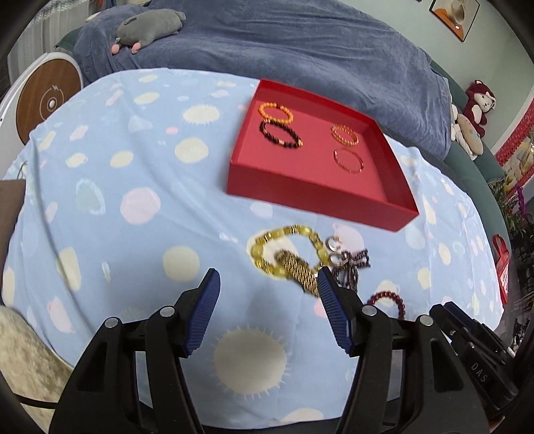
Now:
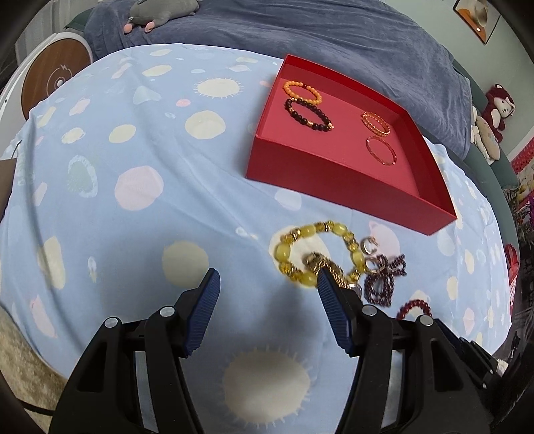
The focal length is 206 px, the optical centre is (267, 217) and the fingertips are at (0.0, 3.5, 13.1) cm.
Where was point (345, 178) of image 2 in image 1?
[312, 190]
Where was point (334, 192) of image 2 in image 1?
[302, 201]
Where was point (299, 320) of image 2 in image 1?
[273, 305]
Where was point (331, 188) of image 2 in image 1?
[299, 198]
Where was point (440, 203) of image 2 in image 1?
[404, 203]
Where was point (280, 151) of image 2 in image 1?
[254, 172]
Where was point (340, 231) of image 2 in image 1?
[306, 233]
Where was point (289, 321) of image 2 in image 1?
[265, 306]
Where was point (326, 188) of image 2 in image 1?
[294, 198]
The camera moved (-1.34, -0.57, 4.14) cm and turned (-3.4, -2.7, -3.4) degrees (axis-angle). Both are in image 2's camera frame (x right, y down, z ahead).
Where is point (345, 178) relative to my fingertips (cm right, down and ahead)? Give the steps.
Same point in image 1: (312, 190)
Lens distortion: too large to triangulate
Depth ≈ 15.4 cm
Right of the camera ≈ 6.2 cm
Down from the camera ≈ -3.1 cm
Offset = (right, down, depth) - fingertips = (6.2, -3.1, 15.4) - (0.0, 3.5, 13.1) = (6.2, -6.6, 2.3) cm
Would closing now pinch that exact spot? no
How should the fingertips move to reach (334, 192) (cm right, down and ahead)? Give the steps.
Same point in image 1: (302, 201)
Lens distortion: too large to triangulate
Depth ≈ 17.3 cm
Right of the camera ≈ 5.9 cm
Down from the camera ≈ -2.2 cm
Offset = (right, down, depth) - fingertips = (5.9, -2.2, 17.3) - (0.0, 3.5, 13.1) = (5.9, -5.7, 4.2) cm
Would closing now pinch that exact spot? no
